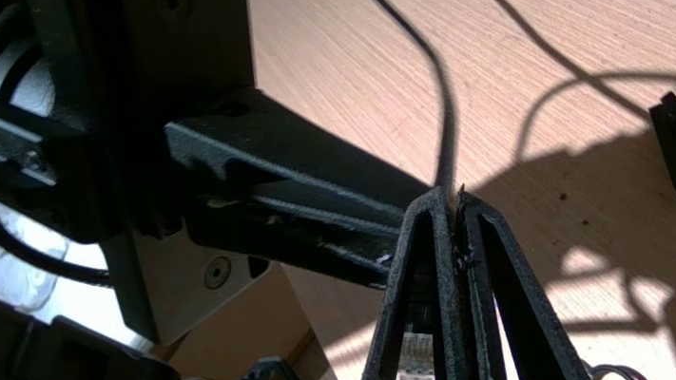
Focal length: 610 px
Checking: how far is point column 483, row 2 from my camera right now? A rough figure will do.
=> 53 centimetres.
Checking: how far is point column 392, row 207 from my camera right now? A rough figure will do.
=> 13 centimetres.
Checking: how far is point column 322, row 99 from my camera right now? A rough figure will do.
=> 67 centimetres.
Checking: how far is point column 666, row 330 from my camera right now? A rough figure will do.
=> 30 centimetres.
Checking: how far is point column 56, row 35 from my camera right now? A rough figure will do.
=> 15 centimetres.
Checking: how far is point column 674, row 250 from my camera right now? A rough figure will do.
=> 32 centimetres.
